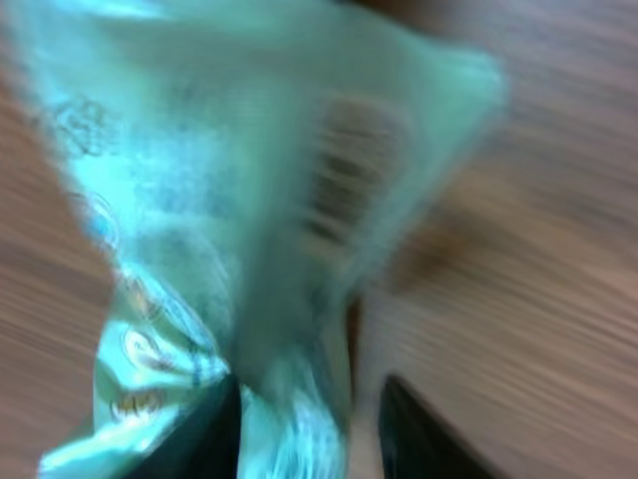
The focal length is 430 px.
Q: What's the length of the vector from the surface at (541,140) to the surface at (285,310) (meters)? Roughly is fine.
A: 0.07
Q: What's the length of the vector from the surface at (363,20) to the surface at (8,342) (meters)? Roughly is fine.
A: 0.15
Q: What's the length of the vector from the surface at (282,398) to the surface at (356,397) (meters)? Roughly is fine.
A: 0.02
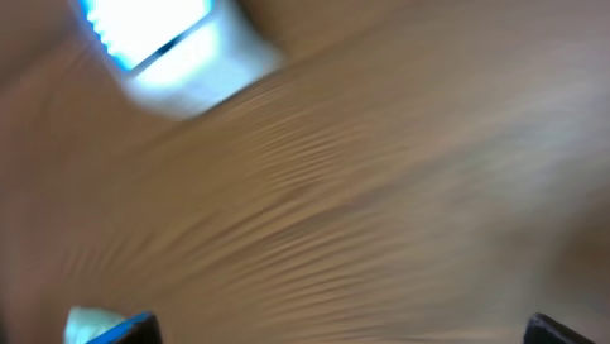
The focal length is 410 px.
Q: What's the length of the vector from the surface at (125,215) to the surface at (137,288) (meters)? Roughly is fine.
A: 0.08
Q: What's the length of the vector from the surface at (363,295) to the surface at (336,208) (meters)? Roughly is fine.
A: 0.07
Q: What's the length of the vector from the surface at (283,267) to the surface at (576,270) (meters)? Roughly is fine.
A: 0.20
